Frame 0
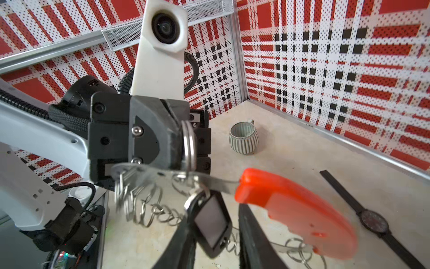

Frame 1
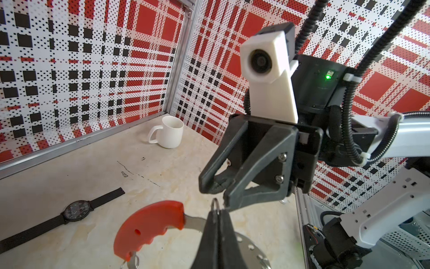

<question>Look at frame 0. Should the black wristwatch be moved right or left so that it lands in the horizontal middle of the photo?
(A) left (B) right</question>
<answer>(A) left</answer>
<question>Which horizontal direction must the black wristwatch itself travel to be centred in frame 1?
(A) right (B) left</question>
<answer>(A) right</answer>
